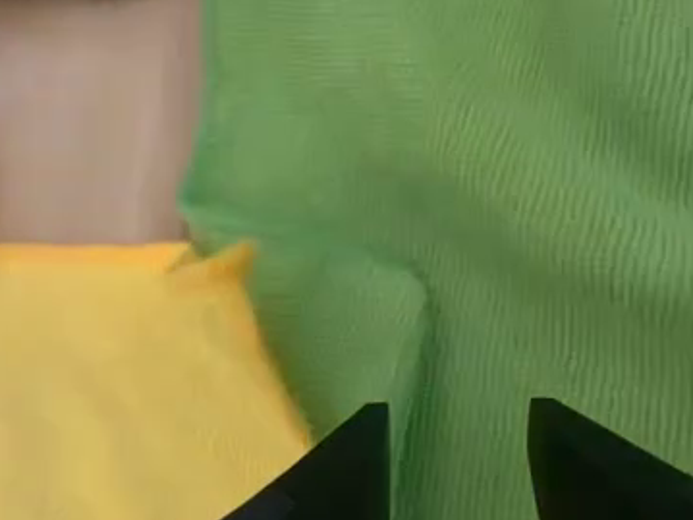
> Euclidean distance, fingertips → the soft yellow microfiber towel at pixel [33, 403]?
About 13.7 centimeters from the soft yellow microfiber towel at pixel [33, 403].
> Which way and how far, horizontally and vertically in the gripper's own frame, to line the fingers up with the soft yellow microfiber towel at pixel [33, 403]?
The in-plane displacement from the gripper axis to the soft yellow microfiber towel at pixel [33, 403] amounts to 11.7 centimeters left and 2.9 centimeters down.
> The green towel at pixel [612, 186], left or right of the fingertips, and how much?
Looks like 3.7 centimeters right.
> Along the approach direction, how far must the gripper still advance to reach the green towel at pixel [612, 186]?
Still 4.4 centimeters.
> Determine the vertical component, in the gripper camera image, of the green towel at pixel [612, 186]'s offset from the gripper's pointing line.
Go 3.6 centimeters up.
